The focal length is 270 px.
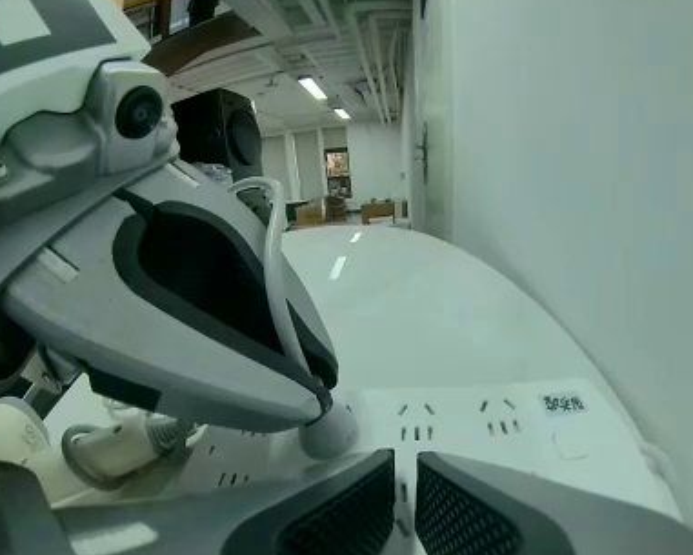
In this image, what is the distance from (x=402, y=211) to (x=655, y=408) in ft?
14.130

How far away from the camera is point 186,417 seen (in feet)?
0.262

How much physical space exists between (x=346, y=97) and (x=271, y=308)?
15.717ft

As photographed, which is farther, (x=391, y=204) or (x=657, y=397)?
(x=391, y=204)

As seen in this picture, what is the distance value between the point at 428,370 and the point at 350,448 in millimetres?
100

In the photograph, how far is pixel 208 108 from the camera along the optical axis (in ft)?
6.395

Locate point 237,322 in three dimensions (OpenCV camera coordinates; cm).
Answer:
(-5.0, 2.0, 12.4)

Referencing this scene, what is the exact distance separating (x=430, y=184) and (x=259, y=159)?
177.6 centimetres

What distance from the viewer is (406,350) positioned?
232mm

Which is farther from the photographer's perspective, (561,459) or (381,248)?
(381,248)

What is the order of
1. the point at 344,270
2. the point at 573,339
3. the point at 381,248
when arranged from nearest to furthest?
the point at 573,339 → the point at 344,270 → the point at 381,248

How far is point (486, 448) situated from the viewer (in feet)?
0.361

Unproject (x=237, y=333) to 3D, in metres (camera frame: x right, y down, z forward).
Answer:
(-0.037, 0.018, 0.092)

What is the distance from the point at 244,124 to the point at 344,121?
2.421 metres

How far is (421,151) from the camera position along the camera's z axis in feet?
4.717

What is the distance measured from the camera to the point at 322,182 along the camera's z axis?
4587 mm

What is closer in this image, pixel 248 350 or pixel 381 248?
pixel 248 350

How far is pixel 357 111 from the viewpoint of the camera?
4.061 m

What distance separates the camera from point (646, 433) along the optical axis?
0.092m

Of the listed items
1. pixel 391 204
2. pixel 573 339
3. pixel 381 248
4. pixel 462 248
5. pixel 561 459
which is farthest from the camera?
pixel 391 204

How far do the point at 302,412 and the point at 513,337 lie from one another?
0.691 ft

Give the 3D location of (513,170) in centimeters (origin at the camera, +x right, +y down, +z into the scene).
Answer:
(21.9, -15.5, 32.6)

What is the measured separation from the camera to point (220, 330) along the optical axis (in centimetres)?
8.9
